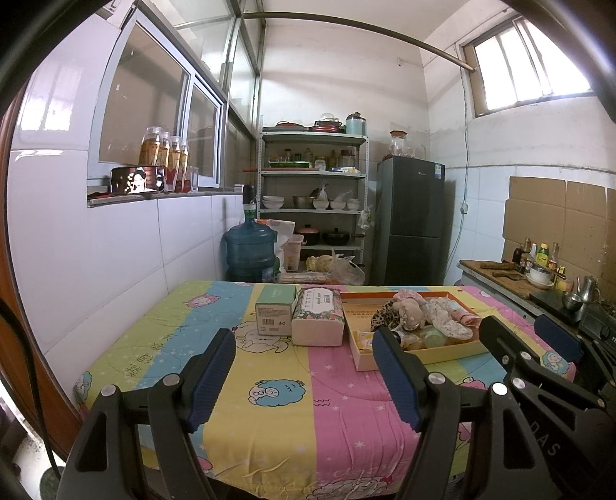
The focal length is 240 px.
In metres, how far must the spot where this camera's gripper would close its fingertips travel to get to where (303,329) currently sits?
0.249

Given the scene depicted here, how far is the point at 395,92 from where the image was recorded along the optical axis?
2.056 m

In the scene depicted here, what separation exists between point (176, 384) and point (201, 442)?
0.205 m

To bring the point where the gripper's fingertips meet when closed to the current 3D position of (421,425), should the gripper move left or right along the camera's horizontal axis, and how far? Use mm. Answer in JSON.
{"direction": "right", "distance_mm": 41}

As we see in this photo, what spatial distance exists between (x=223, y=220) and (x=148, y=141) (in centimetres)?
72.1

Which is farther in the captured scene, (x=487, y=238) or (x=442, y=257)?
(x=442, y=257)

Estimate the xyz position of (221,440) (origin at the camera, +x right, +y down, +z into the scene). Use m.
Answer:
(-0.093, 0.191, 0.199)

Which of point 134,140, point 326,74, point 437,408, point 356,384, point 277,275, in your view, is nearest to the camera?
point 437,408

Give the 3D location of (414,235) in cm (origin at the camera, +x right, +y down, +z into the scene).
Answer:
(100.2, -30.5, 200.9)

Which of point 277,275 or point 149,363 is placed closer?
point 149,363

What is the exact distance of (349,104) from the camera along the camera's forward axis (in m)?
2.116

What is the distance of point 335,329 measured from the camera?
14.58 inches

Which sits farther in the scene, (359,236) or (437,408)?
(359,236)

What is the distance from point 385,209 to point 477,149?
1.107m

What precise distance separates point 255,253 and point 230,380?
910mm

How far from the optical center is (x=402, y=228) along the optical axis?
198.7cm

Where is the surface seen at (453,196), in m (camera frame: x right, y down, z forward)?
(1.480, -0.720, 1.953)

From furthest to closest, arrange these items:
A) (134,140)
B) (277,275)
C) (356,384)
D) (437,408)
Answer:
(277,275) > (134,140) > (356,384) > (437,408)

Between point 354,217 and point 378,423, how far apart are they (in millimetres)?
2286

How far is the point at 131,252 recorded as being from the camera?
0.424 metres

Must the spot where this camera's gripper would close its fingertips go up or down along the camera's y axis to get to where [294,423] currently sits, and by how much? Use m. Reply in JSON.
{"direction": "down", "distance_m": 0.146}

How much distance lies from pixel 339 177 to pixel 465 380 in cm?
226.5

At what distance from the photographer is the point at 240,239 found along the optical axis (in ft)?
3.723

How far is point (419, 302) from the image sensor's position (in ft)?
1.315

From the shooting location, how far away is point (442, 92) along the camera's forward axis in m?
1.726

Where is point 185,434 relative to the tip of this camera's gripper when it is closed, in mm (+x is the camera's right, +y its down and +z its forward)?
(-38, 18, -77)

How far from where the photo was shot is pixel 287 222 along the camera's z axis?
59.52 inches
